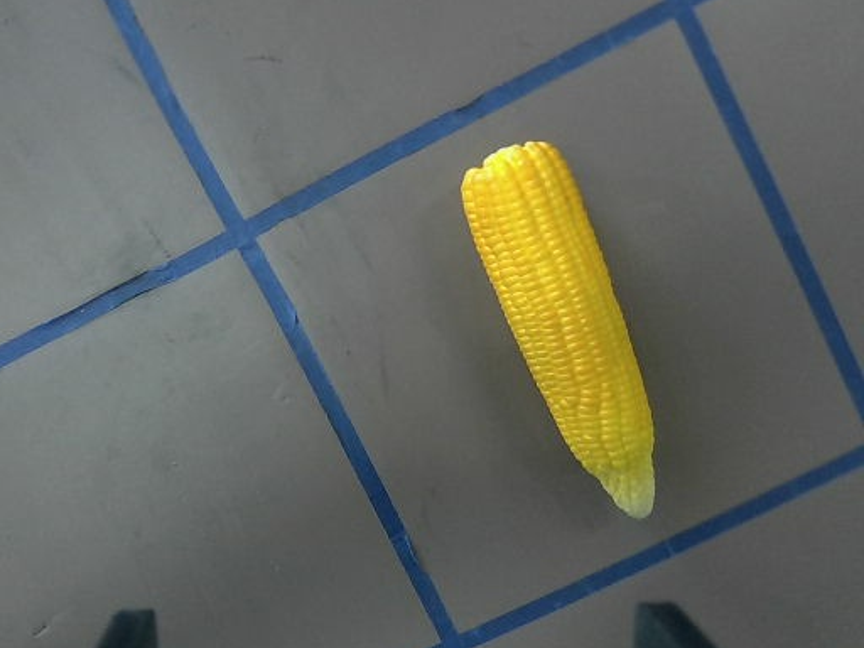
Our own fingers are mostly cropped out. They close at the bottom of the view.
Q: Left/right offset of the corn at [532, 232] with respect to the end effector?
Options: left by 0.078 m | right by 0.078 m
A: right by 0.078 m
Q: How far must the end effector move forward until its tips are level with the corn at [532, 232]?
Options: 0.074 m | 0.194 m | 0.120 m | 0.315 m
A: 0.194 m
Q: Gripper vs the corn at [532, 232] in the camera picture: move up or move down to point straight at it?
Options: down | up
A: up
